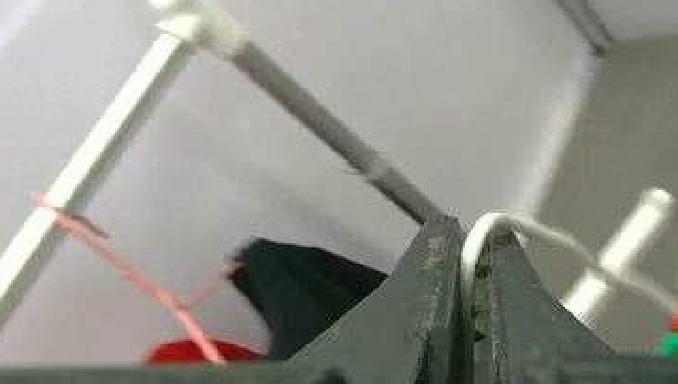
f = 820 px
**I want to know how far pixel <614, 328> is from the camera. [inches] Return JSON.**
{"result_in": 32.2}

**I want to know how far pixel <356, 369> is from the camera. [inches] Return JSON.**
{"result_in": 3.3}

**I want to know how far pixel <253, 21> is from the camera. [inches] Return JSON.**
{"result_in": 31.2}

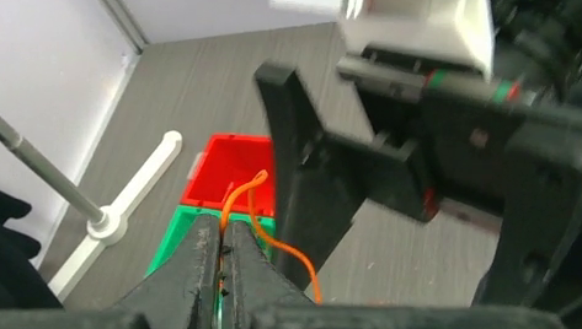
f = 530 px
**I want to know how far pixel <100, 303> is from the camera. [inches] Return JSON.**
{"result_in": 29.1}

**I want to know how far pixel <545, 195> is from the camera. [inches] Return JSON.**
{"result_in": 6.3}

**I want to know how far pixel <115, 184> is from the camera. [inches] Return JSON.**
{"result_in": 34.3}

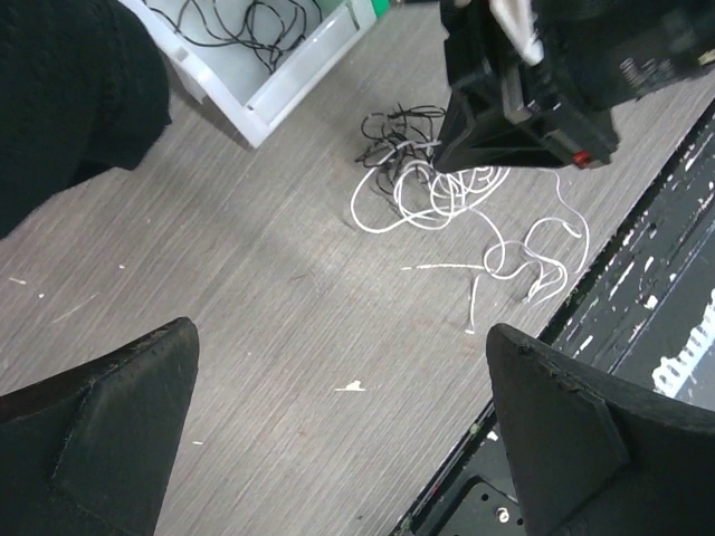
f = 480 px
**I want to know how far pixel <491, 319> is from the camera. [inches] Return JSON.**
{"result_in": 15.3}

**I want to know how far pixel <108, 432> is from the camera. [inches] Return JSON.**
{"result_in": 3.7}

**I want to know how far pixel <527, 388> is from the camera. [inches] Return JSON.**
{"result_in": 4.5}

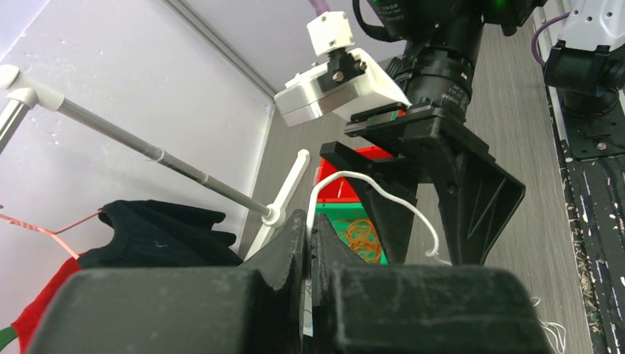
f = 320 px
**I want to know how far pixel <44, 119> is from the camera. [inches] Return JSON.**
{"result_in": 22.4}

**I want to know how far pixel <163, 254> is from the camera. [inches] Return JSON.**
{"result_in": 19.1}

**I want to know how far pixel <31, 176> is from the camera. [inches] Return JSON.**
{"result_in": 21.5}

